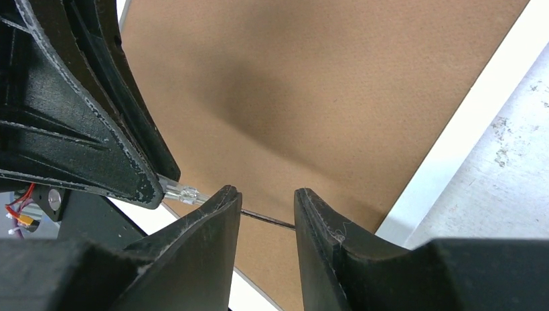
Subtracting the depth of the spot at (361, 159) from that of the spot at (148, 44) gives 8.8 centimeters.
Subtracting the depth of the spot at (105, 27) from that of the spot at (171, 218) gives 15.3 centimeters.
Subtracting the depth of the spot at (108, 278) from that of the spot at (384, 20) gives 15.0 centimeters.
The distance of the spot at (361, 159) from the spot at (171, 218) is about 19.9 centimeters.
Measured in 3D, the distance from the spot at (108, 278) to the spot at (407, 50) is 19.5 centimeters.
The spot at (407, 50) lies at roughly 18.0 centimeters from the camera.
